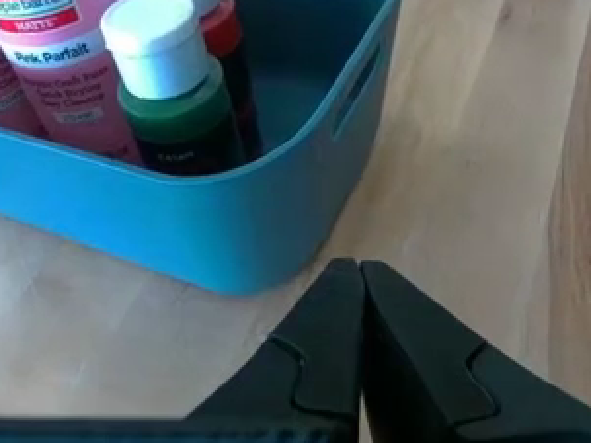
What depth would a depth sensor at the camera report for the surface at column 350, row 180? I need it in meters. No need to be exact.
About 0.24 m

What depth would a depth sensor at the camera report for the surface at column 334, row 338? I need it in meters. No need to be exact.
About 0.08 m

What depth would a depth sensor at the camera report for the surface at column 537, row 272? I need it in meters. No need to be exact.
About 0.23 m

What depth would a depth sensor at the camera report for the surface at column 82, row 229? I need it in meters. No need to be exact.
About 0.23 m

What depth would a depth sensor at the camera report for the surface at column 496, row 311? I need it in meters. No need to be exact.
About 0.22 m

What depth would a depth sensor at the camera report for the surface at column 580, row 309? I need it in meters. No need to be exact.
About 0.21 m

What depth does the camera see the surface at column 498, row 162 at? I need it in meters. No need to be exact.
About 0.26 m

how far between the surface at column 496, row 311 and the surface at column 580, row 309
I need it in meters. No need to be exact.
About 0.03 m

